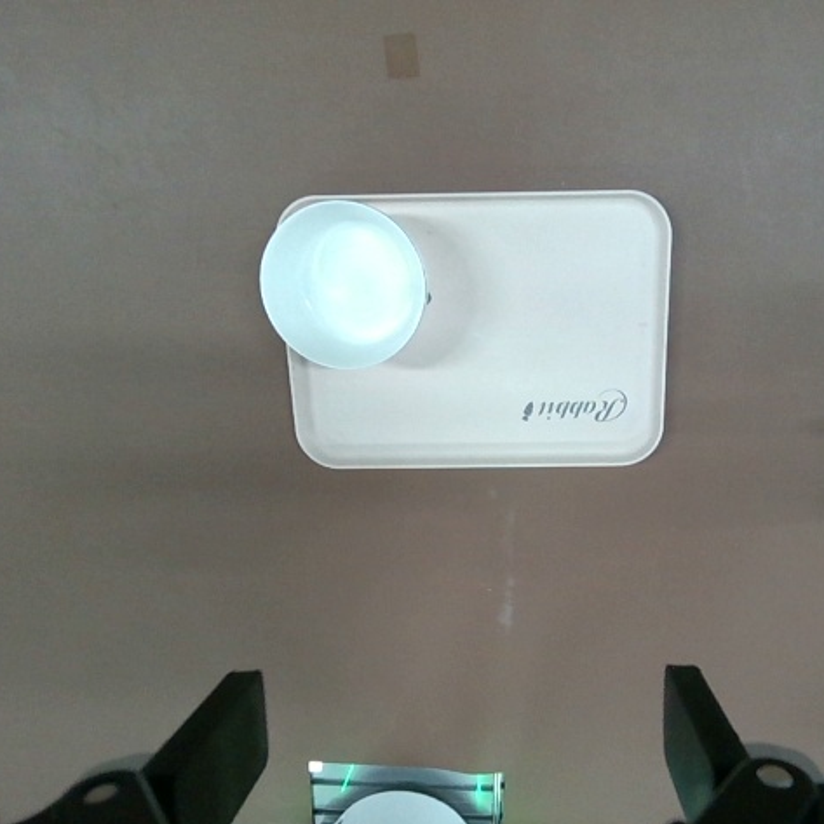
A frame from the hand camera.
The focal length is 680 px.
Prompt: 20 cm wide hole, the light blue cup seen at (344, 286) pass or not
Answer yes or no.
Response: Yes.

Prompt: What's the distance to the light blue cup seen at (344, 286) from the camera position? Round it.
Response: 0.52 m.

